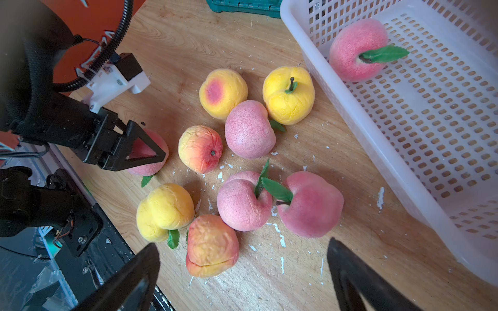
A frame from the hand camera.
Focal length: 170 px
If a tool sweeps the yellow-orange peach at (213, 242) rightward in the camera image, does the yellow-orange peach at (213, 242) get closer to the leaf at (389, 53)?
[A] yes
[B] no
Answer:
[A] yes
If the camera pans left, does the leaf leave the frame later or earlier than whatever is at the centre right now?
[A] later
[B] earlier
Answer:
[B] earlier
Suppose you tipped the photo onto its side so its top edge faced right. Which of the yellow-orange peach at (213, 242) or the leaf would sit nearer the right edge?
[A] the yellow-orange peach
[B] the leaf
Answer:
[B] the leaf
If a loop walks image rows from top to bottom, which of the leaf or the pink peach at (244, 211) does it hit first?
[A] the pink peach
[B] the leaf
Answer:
[B] the leaf
